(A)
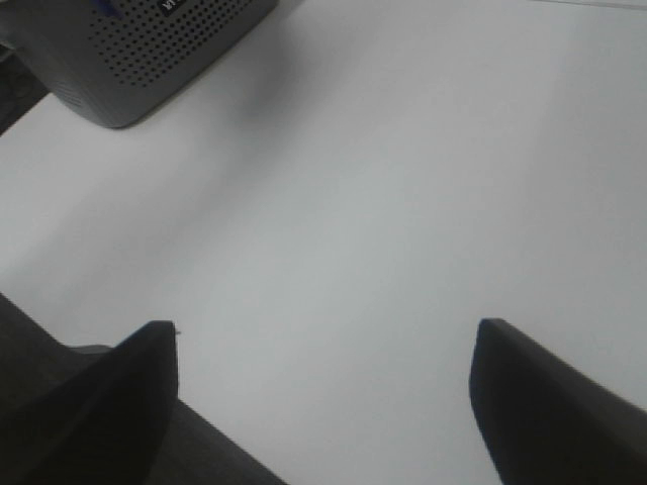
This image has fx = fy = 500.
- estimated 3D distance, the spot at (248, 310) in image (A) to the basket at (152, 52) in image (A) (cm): 37.2
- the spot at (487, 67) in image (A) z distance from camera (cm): 53.9
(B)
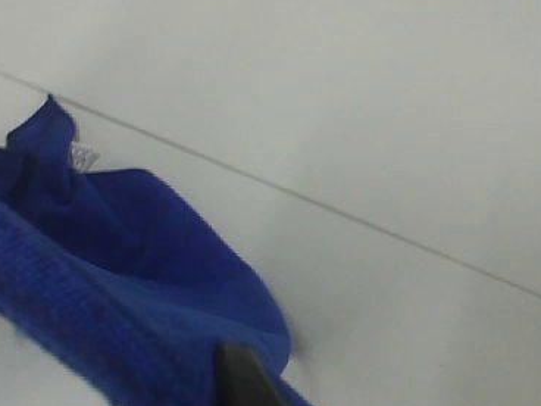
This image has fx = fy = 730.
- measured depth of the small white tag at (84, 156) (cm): 61.6
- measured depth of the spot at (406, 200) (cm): 62.2
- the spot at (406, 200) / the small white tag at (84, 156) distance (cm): 27.3
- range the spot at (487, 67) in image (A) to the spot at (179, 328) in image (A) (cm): 40.7
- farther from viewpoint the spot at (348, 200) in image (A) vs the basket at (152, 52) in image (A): basket at (152, 52) in image (A)
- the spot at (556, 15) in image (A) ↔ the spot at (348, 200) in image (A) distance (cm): 31.9
